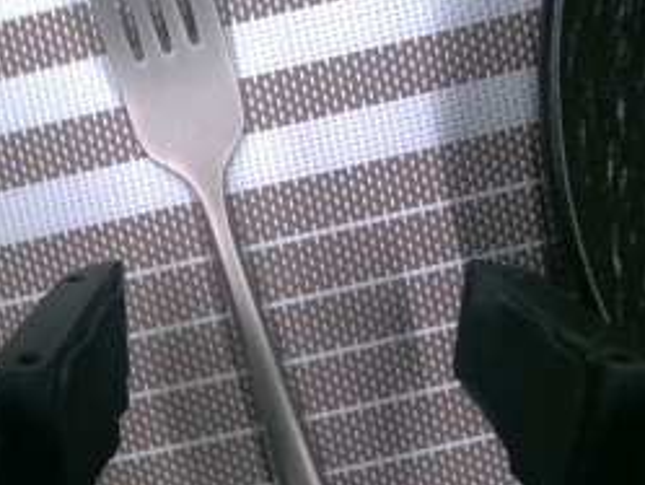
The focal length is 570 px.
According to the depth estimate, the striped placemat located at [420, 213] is 12 cm from the camera.
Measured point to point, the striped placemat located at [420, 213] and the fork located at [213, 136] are 5 cm apart.
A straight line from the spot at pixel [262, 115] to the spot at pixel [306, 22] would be 2 cm long.
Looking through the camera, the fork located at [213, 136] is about 12 cm away.
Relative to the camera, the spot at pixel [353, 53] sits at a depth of 12 cm.
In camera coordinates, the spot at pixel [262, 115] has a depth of 12 cm.
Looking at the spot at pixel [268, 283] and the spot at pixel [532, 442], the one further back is the spot at pixel [268, 283].
